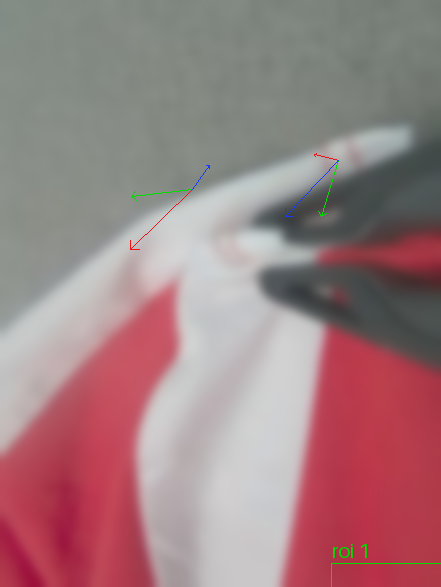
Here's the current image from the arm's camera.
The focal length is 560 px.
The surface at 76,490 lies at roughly 16.6 cm from the camera.
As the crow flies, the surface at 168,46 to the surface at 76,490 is 12.4 cm.
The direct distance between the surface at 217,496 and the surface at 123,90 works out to 10.5 cm.
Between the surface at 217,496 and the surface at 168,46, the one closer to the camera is the surface at 168,46.
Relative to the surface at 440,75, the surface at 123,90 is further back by 3.7 cm.
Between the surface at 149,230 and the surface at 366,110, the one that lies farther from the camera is the surface at 149,230.
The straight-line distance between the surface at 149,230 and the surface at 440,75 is 7.4 cm.
